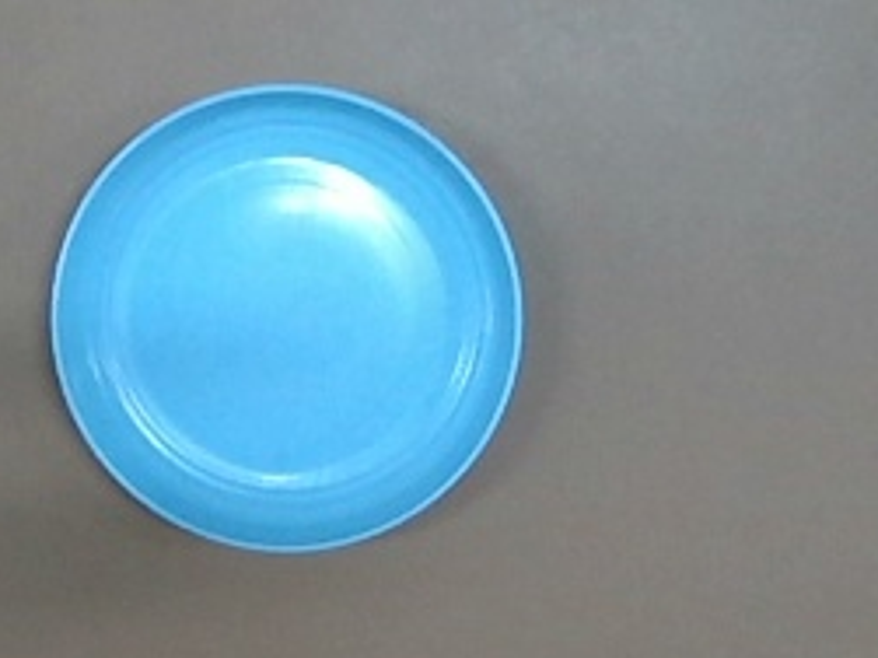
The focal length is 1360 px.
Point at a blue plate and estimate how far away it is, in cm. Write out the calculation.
Location: (288, 316)
Edges: (50, 318), (522, 318)
Size in the image = 522 - 50 = 472 px
Physical size ≈ 19.8 cm
Distance = focal length * physical size / size in the image = 1360 * 19.8 / 472 = 57.1 cm
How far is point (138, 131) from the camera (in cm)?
58.5
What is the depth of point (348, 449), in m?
0.588
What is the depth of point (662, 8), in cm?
58.0
